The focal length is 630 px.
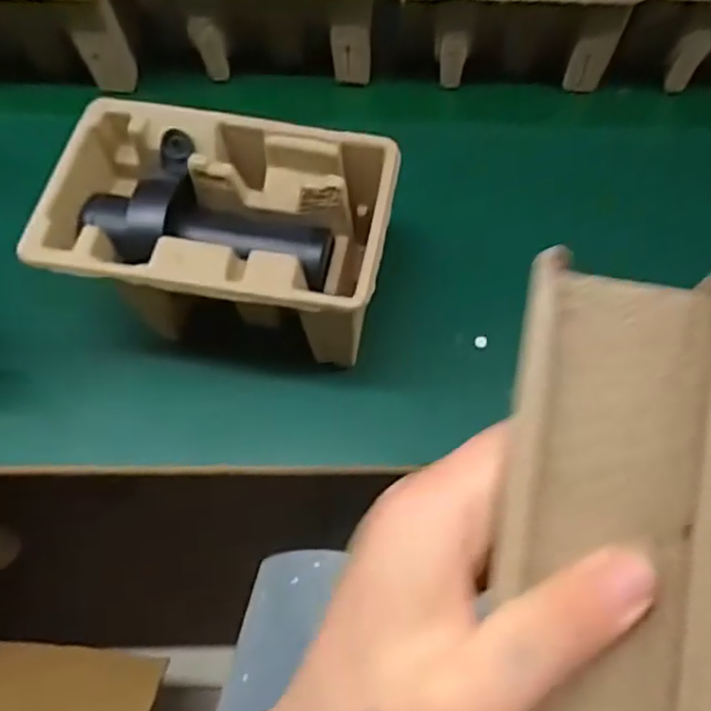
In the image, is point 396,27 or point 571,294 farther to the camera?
point 396,27

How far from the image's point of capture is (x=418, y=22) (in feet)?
2.00

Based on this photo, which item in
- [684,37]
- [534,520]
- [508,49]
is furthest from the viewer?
[508,49]

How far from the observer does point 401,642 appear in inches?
5.53

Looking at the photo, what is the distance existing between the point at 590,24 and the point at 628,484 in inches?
21.45

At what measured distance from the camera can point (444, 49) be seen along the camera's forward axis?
61.2 cm

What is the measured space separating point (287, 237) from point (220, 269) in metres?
0.06

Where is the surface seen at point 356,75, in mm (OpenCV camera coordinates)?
(4, -269, 649)

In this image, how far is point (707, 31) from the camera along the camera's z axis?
1.884ft

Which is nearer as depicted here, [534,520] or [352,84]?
[534,520]

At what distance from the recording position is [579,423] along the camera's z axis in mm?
159

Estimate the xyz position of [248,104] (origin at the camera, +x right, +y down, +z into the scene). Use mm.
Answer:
(-108, -256, 697)

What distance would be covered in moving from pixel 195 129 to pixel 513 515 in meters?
0.41

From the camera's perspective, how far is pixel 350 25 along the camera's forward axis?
59.7 cm

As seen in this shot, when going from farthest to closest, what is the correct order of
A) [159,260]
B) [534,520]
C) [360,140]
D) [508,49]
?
[508,49] → [360,140] → [159,260] → [534,520]

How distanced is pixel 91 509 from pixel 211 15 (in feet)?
2.08

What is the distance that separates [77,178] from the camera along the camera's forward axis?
1.523ft

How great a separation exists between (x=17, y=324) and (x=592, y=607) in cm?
60.4

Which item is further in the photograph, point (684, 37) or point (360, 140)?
point (684, 37)

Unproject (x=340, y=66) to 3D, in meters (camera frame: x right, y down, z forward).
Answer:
(-0.011, -0.272, 0.639)

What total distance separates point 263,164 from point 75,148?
12.5 centimetres

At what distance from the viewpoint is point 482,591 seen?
0.15 metres

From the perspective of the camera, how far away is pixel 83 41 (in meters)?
0.62
